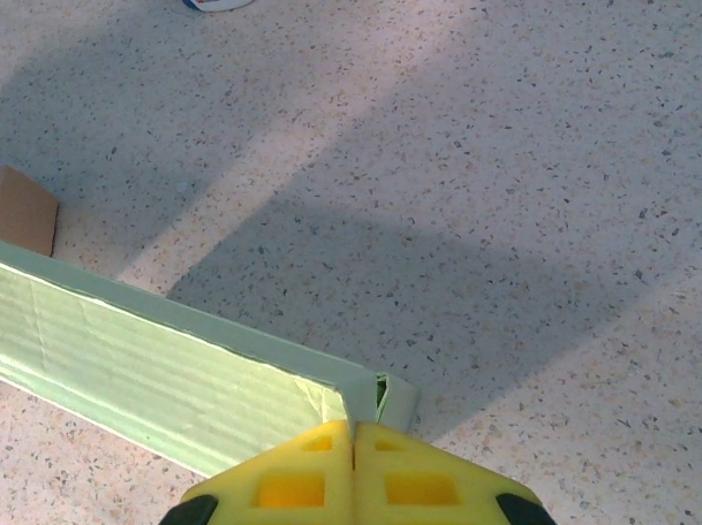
- Which side would I find the box @ [17, 212] on relative to my fingers, left or right?
= left
- If the hand keeps moving straight where it points, how far until the fingertips are level with the box @ [17, 212], in mm?
= 180
